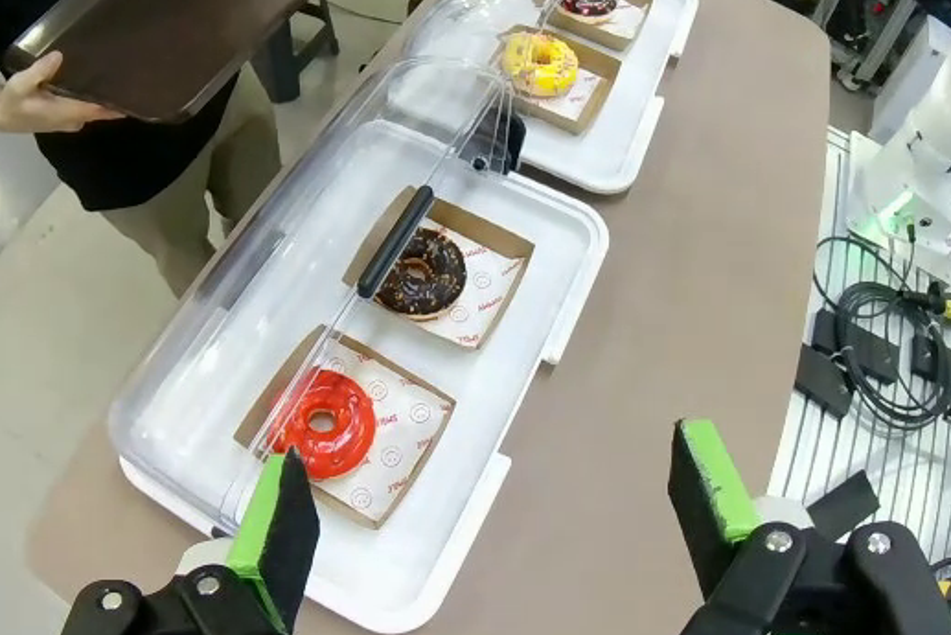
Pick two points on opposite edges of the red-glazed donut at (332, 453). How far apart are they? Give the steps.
Actual size ≈ 7.8 cm
Edges: (294, 402), (366, 454)
Size in the image = √((366 − 294)² + (454 − 402)²) = 89 px
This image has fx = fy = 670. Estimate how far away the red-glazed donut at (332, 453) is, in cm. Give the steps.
Distance from the camera = focal length × actual size / size in the image = 670 × 7.8 / 89 = 58.7 cm
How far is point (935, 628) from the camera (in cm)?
6.2
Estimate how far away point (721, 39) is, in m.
1.043
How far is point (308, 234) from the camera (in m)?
0.684
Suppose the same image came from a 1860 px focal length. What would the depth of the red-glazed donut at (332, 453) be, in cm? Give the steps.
Distance from the camera = focal length × actual size / size in the image = 1860 × 7.8 / 89 = 163.0 cm
